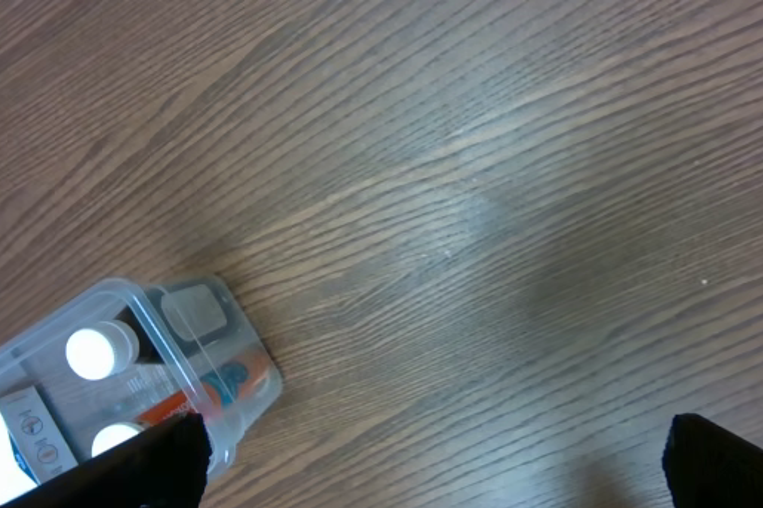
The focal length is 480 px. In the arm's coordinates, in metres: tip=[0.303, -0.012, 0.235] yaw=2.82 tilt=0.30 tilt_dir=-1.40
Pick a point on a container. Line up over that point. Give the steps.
Container: pixel (185, 313)
Spot straight below the gripper: (482, 257)
Gap right in the image ≈ -0.191 m
Gap up in the image ≈ -0.034 m
Image right, in the arm's axes = (cos(yaw), sin(yaw)) = (cos(2.82), sin(2.82)) = (-0.949, 0.316)
Image up, in the arm's axes = (-sin(yaw), cos(yaw)) = (-0.316, -0.949)
Move = gap right × image right + gap up × image up = -0.191 × (-0.949, 0.316) + (-0.034) × (-0.316, -0.949) = (0.192, -0.028) m
New position = tip + move = (0.303, -0.012) + (0.192, -0.028) = (0.495, -0.040) m
Length of the move = √(0.192² + (-0.028)²) = 0.194 m
Already lined up (within 0.02 m)? 0.194 ≥ 0.02, so no
